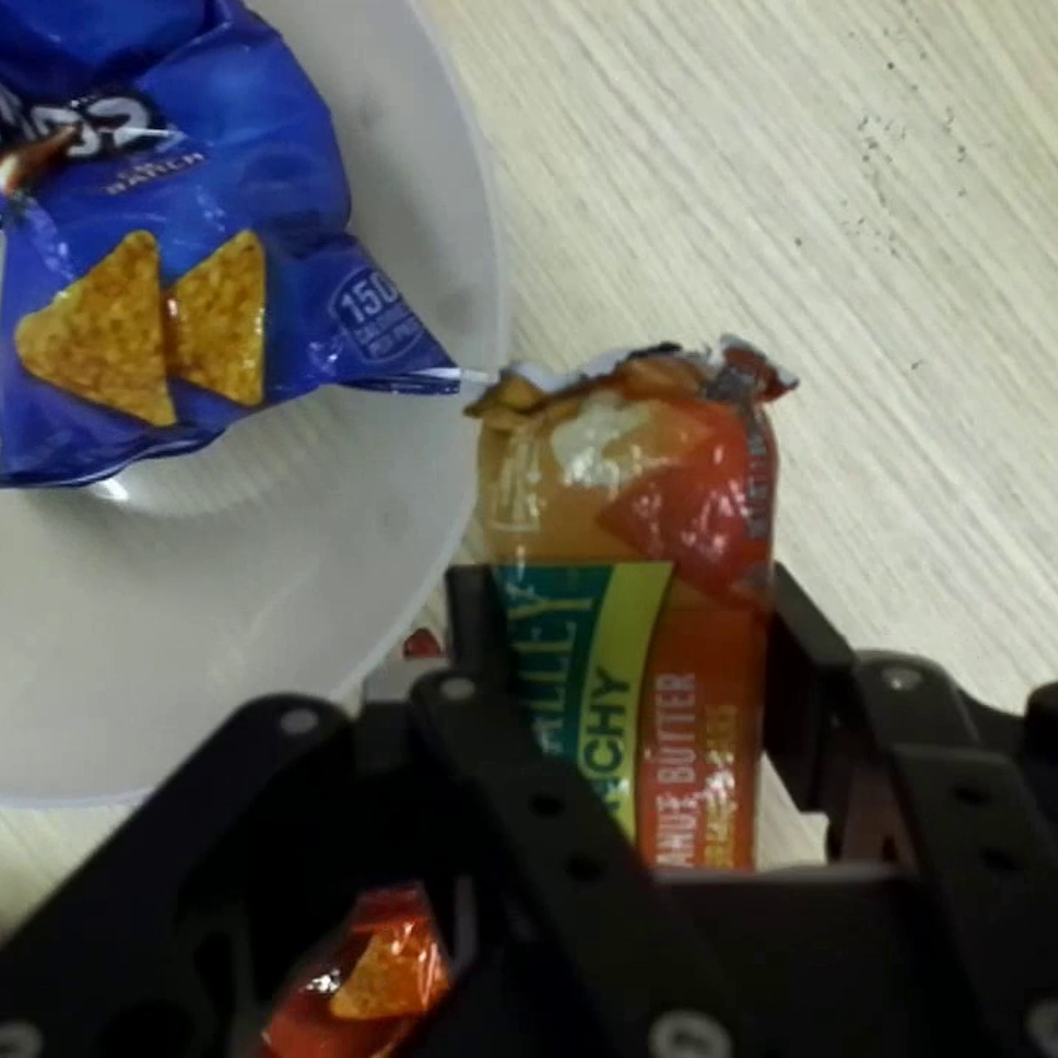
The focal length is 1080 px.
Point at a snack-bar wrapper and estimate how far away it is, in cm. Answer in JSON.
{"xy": [625, 450], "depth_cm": 14.7}
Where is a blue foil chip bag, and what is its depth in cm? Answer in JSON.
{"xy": [122, 122], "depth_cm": 23.9}
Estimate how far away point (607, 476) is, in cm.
14.7
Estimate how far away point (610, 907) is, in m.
0.084
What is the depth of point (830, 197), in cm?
26.8
